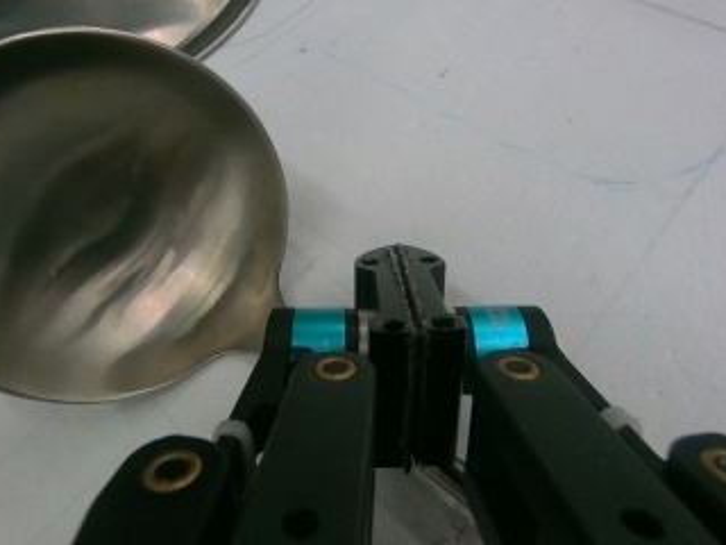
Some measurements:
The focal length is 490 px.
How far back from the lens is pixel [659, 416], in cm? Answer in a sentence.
Pixel [659, 416] lies at roughly 9.8 cm from the camera.
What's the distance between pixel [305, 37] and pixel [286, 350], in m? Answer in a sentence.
The 3D distance between pixel [305, 37] and pixel [286, 350] comes to 0.124 m.
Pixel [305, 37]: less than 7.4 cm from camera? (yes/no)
no
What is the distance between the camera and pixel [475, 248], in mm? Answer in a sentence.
Pixel [475, 248] sits 119 mm from the camera.
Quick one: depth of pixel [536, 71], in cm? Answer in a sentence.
The depth of pixel [536, 71] is 14.5 cm.
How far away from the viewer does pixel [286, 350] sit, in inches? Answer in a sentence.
Looking through the camera, pixel [286, 350] is about 3.1 in away.
